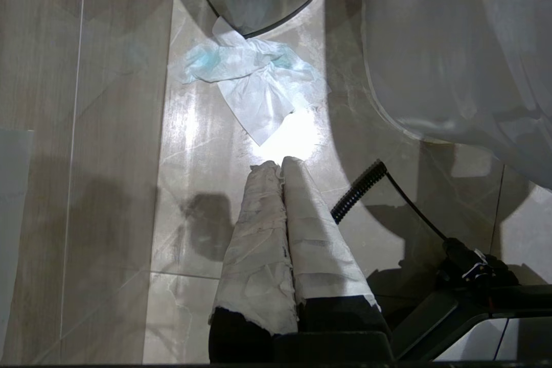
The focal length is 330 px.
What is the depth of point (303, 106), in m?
0.591
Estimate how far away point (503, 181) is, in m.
0.601
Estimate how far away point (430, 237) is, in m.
0.608
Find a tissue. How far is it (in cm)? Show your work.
Location: (270, 83)
Edges: (228, 105), (278, 42)
Size in pixels = sqrt((278 - 228)**2 + (105 - 42)**2) = 80 px
Real size ~ 14.0 cm
Depth = focal length * real size / size in pixels = 330 * 14.0 / 80 = 57.8 cm
